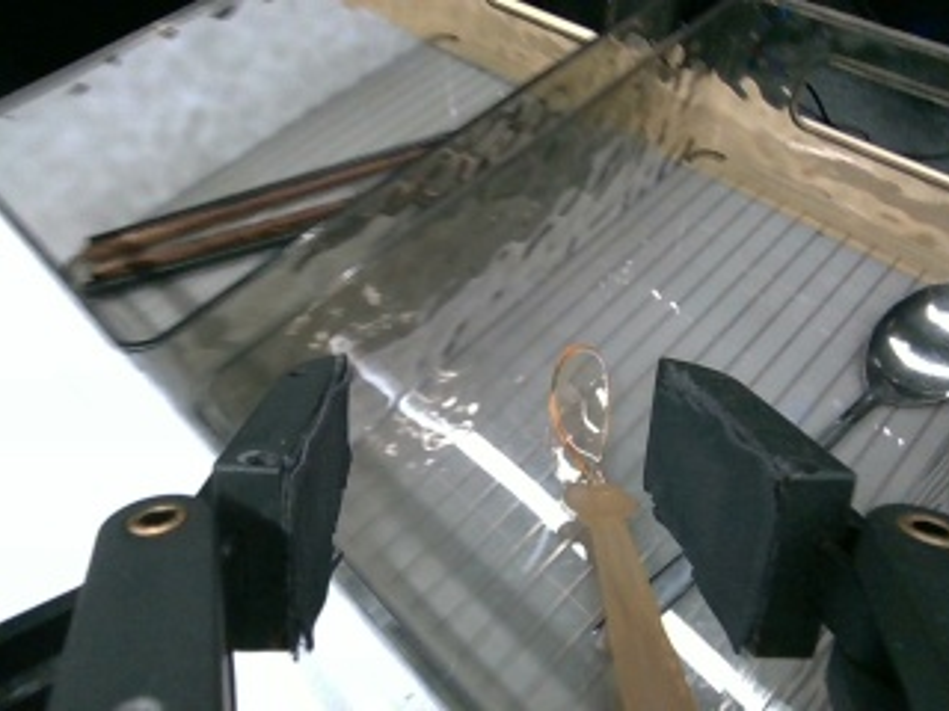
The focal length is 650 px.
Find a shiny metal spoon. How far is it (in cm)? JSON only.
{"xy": [926, 348], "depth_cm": 21.6}
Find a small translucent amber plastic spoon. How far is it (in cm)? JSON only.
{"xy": [603, 546], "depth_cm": 19.9}
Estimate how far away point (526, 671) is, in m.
0.19
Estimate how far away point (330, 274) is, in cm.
20.2
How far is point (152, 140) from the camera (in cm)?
30.2
